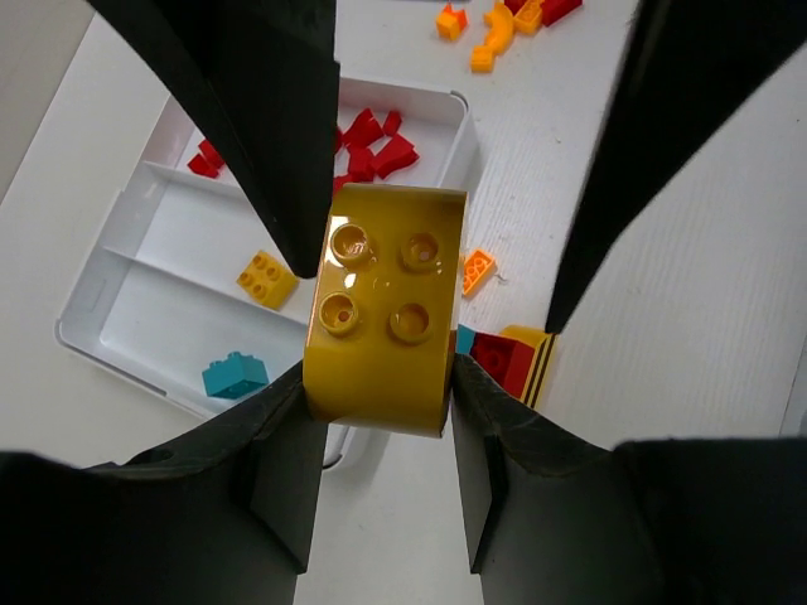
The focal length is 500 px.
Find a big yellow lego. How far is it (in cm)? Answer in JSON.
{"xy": [380, 345], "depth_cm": 10.8}
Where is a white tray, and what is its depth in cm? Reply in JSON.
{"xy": [158, 308], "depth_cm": 40.9}
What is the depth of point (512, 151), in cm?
36.0
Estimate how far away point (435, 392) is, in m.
0.106
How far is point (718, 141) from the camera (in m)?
0.322
